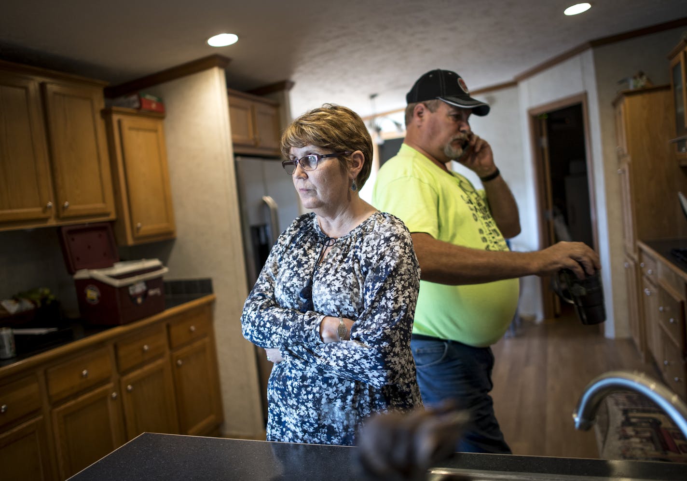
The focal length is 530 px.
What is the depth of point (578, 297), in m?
1.456
